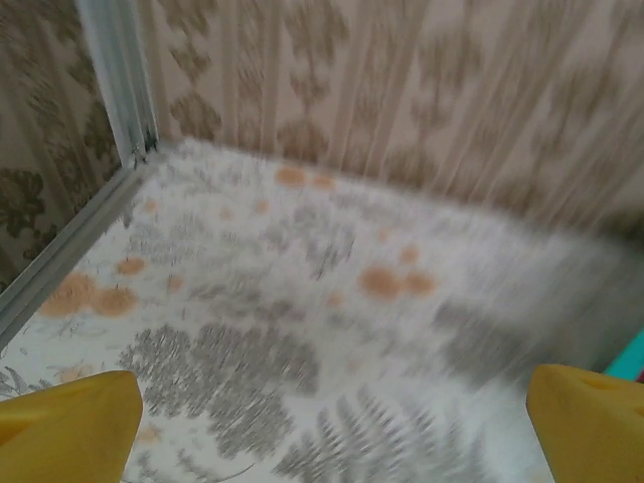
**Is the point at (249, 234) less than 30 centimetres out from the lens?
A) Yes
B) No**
B

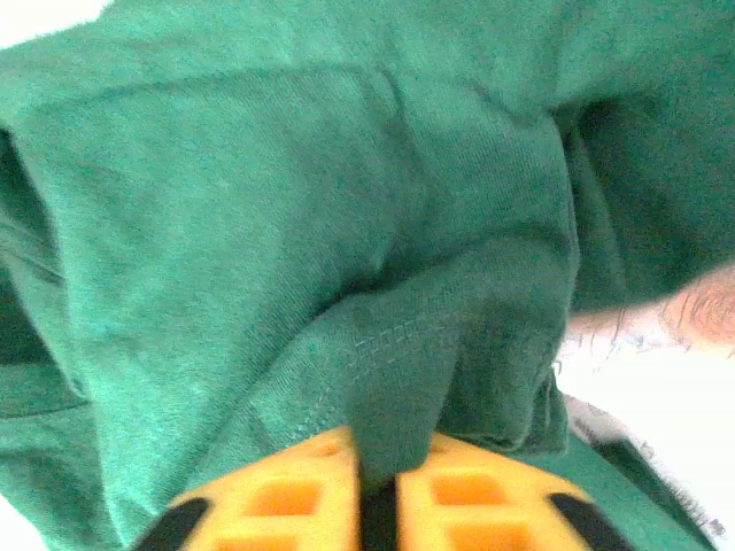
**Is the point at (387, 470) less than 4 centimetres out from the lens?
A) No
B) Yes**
A

